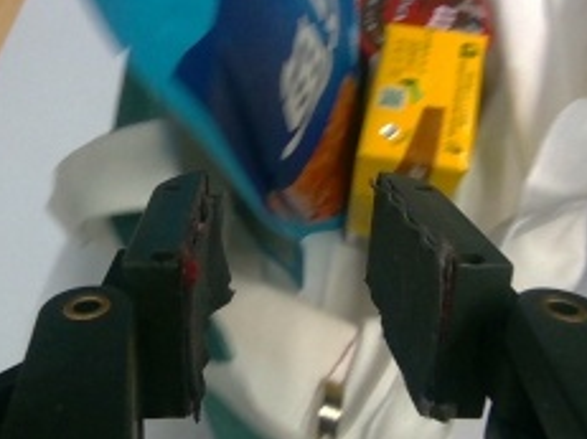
[request] Please determine whether the spot at (268, 128) is closer to the camera than the spot at (290, 161).
[reply] Yes.
[request] Give the 3D distance separating the spot at (562, 194) and the spot at (486, 57). Use inches. Just the number.
[reply] 5.1
[request] Tell me the distance between the camera and the spot at (486, 57). Use inches. Just the number.
[reply] 11.1
